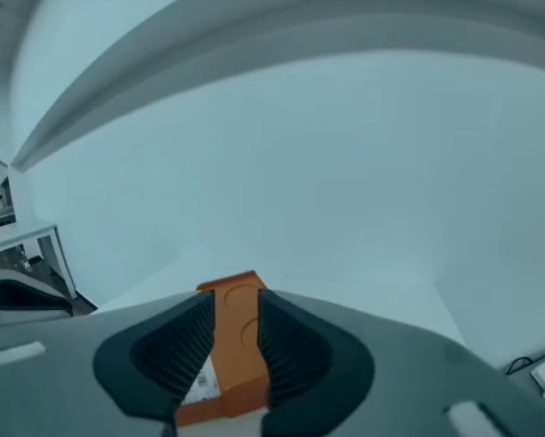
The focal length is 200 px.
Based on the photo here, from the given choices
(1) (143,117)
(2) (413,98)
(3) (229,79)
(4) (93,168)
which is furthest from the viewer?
(4) (93,168)

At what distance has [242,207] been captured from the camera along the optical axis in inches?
21.00

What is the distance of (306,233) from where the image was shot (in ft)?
1.650

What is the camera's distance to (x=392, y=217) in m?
0.428

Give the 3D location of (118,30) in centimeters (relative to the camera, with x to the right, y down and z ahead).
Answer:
(-39.7, -50.1, 28.8)

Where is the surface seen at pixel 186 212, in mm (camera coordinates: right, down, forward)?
(-279, -16, 600)

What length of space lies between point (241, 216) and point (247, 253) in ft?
0.371

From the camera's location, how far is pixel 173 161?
557mm

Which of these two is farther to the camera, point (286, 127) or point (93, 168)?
point (93, 168)

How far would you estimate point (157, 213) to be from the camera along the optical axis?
0.643 meters

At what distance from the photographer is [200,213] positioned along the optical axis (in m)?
0.584

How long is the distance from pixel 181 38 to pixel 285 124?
41.4cm

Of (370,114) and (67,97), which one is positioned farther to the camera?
(67,97)

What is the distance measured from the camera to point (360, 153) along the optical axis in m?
0.407

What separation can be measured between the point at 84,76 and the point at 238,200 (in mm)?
723

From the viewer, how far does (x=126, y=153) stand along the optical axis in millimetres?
610

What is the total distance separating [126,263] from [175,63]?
0.908 meters

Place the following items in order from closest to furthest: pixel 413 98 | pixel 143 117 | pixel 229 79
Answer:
pixel 413 98 → pixel 229 79 → pixel 143 117

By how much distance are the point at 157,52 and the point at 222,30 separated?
9.40 inches

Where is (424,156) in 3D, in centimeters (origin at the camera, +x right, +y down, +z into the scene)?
(32.8, -12.3, 36.7)

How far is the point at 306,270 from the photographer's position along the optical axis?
0.535m

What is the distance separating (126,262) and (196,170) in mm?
667

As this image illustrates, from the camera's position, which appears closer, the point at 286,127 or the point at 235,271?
the point at 286,127
